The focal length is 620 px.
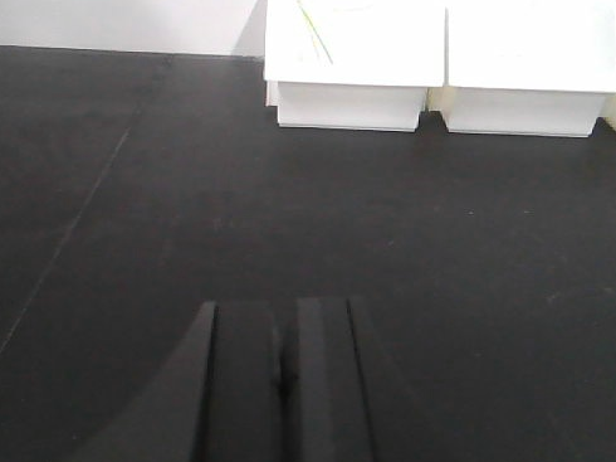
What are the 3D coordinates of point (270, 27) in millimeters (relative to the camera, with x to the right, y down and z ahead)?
(-31, -174, 520)

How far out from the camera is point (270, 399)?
88 millimetres

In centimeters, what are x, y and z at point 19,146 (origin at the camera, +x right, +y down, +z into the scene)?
(-24.2, -7.1, 51.0)

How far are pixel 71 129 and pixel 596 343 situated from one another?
1.445 ft

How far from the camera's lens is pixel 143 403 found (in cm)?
8.4

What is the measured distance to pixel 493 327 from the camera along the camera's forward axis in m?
0.36

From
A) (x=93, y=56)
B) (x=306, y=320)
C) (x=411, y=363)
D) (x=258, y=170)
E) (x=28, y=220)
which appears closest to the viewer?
(x=306, y=320)

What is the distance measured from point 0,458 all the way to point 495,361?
0.795 feet

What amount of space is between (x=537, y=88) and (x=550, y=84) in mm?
11

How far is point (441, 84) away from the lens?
52.4 centimetres

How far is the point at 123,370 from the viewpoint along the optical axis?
1.036 ft

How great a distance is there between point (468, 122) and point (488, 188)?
0.315 feet

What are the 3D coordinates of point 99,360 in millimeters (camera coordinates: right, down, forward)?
(-106, 66, 320)

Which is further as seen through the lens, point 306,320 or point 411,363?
point 411,363

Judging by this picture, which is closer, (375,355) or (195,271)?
(375,355)

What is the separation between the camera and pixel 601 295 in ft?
1.29

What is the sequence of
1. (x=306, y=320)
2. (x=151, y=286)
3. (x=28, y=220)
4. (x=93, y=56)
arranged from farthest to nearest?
(x=93, y=56) → (x=28, y=220) → (x=151, y=286) → (x=306, y=320)

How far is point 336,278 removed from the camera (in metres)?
0.39

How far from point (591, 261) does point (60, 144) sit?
1.371 feet

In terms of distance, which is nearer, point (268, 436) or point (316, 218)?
point (268, 436)

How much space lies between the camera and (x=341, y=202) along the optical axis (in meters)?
0.46

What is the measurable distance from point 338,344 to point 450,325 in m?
0.27

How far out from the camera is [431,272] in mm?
399
